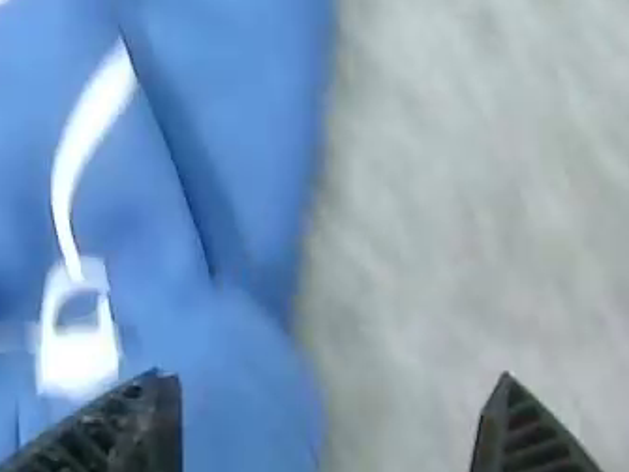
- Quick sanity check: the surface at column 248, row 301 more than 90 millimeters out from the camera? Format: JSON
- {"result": true}
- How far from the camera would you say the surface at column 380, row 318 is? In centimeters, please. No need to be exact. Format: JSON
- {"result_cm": 20}
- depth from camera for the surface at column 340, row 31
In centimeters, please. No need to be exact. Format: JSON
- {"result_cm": 18}
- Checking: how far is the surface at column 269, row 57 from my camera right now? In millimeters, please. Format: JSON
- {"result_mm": 176}
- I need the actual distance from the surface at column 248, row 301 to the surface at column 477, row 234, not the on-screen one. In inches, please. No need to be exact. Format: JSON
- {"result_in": 2}
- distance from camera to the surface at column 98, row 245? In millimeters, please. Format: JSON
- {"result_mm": 187}
